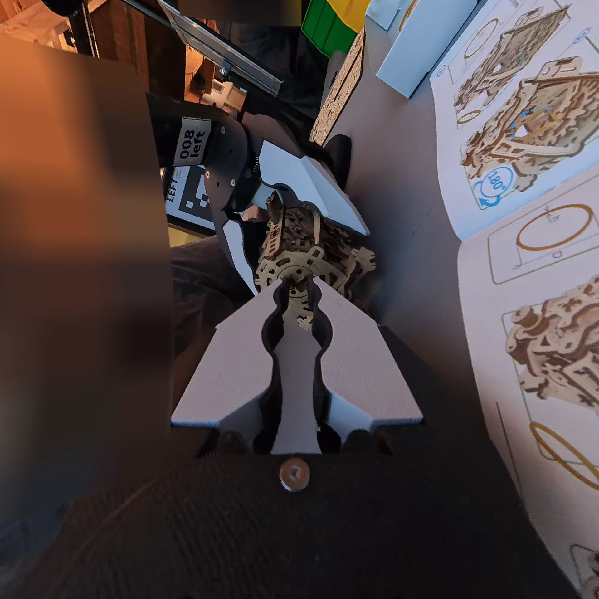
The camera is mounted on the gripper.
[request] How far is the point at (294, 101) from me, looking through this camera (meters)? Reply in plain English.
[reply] I'd estimate 0.879 m.
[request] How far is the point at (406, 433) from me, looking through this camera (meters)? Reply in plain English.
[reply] I'd estimate 0.061 m.
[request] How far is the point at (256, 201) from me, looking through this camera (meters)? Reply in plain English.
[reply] I'd estimate 0.222 m.
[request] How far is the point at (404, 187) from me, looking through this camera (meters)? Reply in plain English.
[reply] I'd estimate 0.173 m.
